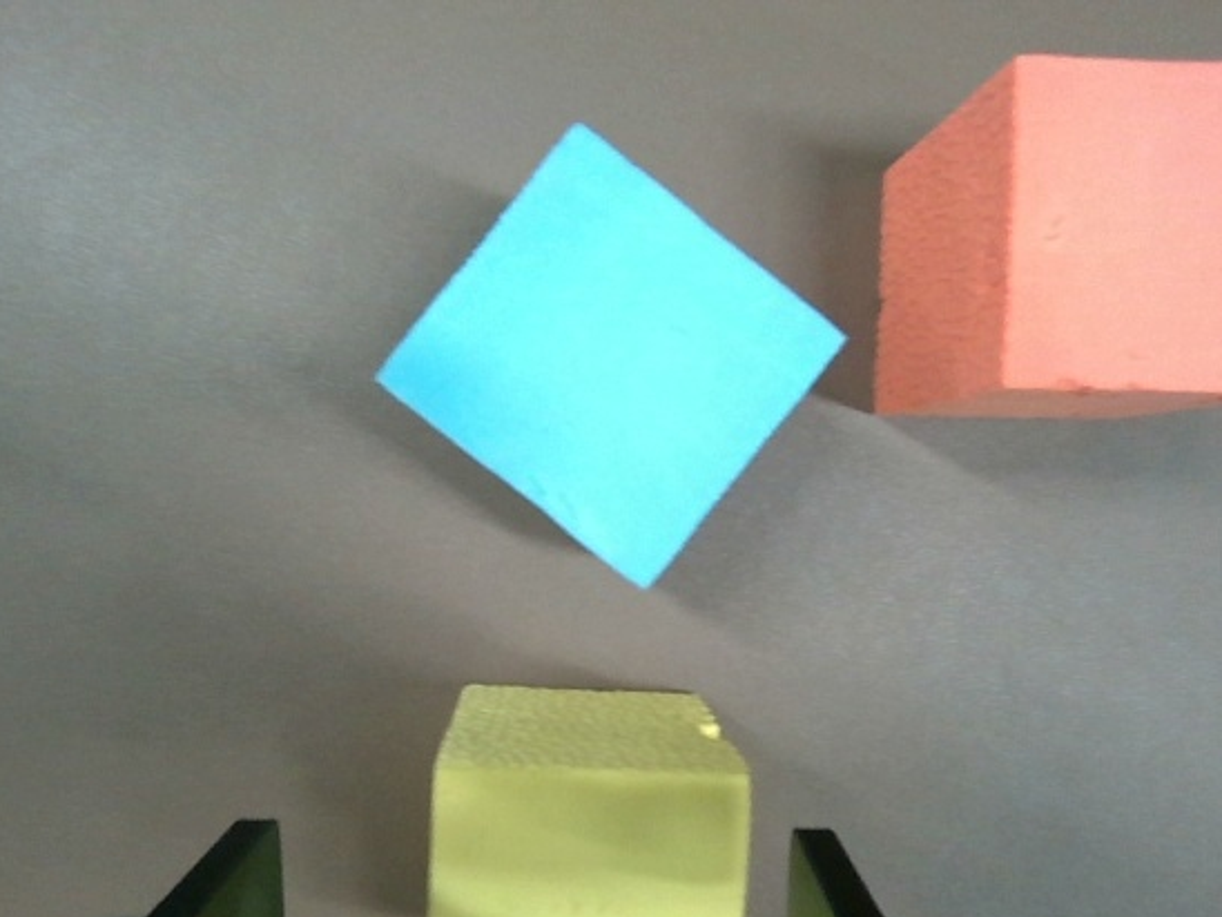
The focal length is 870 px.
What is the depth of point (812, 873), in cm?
13.5
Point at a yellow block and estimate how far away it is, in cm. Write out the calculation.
Location: (592, 808)
Edges: (430, 877), (744, 889)
Apparent size = √((744 - 430)² + (889 - 877)²) = 314 px
Actual size ≈ 5.6 cm
Depth = focal length × actual size / apparent size = 870 × 5.6 / 314 = 15.5 cm
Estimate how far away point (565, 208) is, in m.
0.150
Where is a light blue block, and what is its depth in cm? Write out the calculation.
Location: (612, 358)
Edges: (476, 249), (745, 463)
Apparent size = √((745 - 476)² + (463 - 249)²) = 344 px
Actual size ≈ 6.0 cm
Depth = focal length × actual size / apparent size = 870 × 6.0 / 344 = 15.2 cm
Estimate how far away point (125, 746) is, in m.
0.211
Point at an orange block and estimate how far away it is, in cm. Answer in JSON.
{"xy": [1091, 228], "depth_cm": 15.3}
